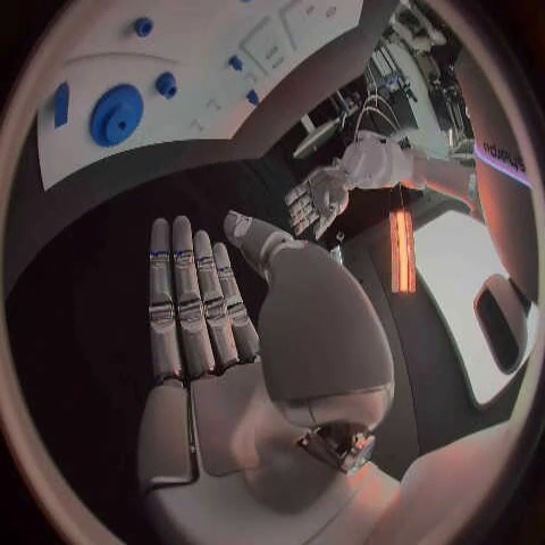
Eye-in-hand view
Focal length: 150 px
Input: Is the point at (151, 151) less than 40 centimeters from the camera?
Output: Yes
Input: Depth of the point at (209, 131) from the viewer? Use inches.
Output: 10 inches
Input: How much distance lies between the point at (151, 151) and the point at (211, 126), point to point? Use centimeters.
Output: 12 centimeters
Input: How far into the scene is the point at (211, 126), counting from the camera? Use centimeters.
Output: 24 centimeters
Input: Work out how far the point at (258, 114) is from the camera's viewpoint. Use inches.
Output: 13 inches
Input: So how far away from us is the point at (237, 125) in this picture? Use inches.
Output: 12 inches
